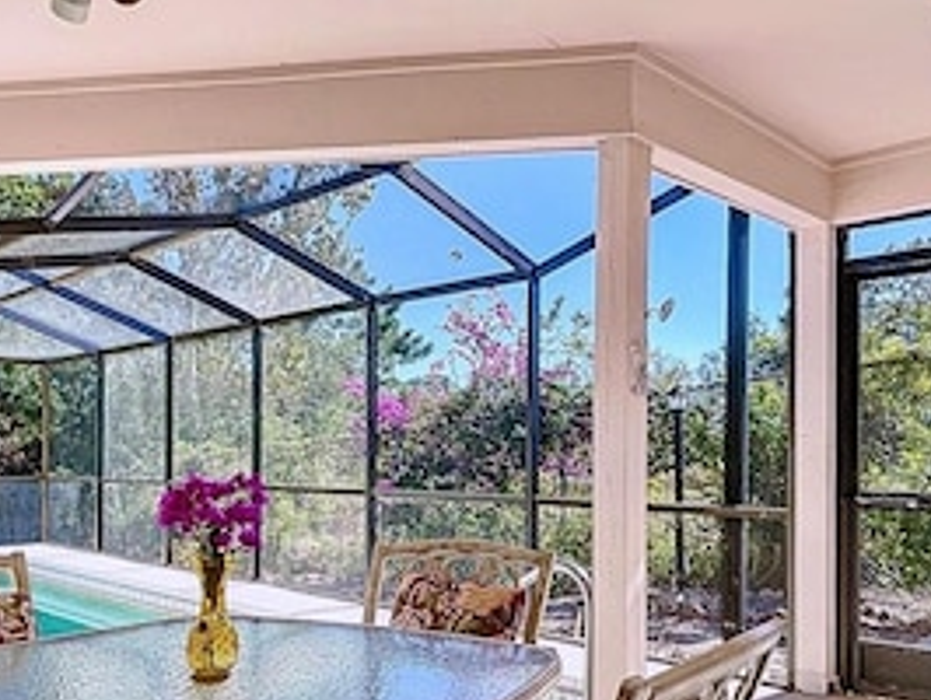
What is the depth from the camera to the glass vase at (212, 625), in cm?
198.8
